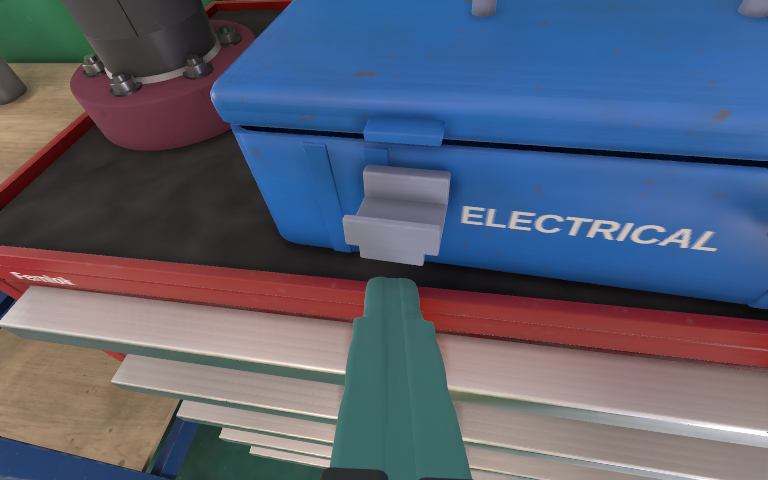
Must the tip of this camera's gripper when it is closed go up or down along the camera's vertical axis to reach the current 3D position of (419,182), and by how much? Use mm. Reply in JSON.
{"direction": "up", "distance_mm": 50}

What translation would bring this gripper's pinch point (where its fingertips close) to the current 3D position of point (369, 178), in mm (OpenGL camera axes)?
(-10, 53, -6)

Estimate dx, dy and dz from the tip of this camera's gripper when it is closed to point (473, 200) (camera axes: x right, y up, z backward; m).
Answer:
(0.041, 0.044, -0.016)

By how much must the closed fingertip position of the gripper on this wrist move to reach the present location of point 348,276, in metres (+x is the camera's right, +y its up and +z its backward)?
(-0.025, 0.002, -0.066)

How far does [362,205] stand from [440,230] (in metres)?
0.045

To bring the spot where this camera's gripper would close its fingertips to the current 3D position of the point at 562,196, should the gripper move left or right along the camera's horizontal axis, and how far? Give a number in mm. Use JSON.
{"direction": "right", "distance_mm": 77}

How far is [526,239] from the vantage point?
0.195 m

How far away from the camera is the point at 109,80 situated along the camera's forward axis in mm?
329

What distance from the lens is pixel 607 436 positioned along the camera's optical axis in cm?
30.4

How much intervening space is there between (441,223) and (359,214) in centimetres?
3.7

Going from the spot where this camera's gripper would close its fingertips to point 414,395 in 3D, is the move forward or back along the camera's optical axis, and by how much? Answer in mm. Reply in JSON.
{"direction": "back", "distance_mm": 75}

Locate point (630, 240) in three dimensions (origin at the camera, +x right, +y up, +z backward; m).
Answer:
(0.119, 0.000, -0.179)

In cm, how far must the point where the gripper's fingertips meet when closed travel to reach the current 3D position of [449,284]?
6.7

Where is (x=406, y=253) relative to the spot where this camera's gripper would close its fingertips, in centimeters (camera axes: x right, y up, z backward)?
(0.6, 1.9, 1.1)

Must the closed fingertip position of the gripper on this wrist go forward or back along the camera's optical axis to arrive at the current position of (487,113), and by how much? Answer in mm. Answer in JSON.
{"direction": "back", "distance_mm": 21}

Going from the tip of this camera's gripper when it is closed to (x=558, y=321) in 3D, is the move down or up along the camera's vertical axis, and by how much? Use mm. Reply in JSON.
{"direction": "down", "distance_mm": 20}

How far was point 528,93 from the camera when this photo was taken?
0.143m

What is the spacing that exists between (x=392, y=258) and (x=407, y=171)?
0.041 metres

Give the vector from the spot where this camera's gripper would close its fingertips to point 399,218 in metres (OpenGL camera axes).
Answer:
(0.004, 0.034, 0.001)

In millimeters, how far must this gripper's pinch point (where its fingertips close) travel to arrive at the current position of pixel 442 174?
59
